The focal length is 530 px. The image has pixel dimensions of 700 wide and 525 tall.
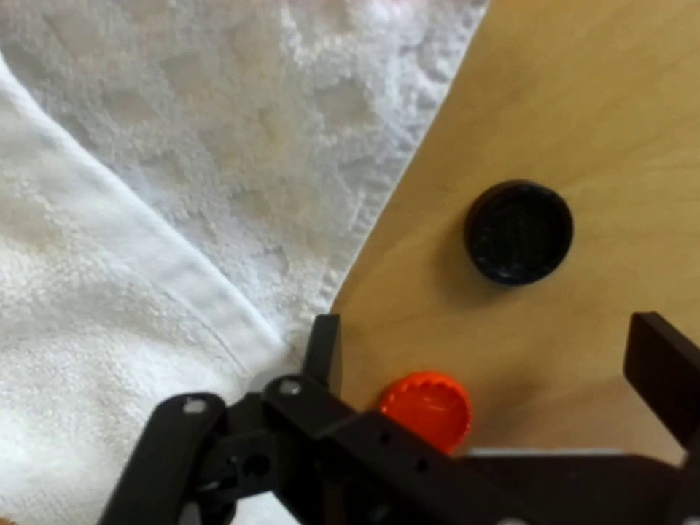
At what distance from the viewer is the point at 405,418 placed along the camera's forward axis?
0.18m

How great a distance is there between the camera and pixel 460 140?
14.7 cm

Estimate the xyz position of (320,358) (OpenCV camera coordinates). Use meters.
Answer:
(-0.007, 0.023, 0.130)

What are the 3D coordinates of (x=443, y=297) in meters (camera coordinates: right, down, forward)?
(0.029, 0.011, 0.165)

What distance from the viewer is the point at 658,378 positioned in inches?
5.36

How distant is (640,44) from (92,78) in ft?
0.45

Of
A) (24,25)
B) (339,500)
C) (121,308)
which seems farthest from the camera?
(121,308)

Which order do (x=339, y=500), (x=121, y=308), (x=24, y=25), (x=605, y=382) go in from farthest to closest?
(x=605, y=382), (x=121, y=308), (x=24, y=25), (x=339, y=500)

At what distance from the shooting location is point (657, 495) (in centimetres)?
8.3

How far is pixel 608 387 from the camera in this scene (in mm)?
181

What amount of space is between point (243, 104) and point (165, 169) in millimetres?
30

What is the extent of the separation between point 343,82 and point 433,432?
0.12 metres

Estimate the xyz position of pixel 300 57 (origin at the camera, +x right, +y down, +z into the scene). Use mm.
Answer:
(-10, -43, 114)

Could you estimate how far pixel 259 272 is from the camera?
0.505 ft

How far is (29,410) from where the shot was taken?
6.09 inches

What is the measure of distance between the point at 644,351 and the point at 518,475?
77 mm

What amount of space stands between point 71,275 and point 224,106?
0.06 m

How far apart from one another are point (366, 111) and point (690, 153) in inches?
4.00

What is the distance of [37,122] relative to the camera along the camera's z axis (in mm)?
119

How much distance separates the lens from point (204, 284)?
0.485 ft

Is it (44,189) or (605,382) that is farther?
(605,382)

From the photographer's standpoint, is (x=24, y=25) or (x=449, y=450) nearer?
(x=24, y=25)

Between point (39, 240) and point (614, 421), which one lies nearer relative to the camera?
point (39, 240)
